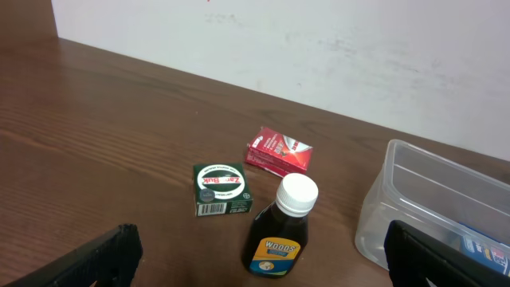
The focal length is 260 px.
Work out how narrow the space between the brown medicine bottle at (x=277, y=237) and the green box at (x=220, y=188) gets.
About 5.4 centimeters
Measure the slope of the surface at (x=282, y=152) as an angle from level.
About 3°
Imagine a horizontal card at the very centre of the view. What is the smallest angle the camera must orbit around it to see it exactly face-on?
About 56°
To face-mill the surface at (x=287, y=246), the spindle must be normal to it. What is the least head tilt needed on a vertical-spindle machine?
About 90°
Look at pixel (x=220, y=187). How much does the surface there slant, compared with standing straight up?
About 85°
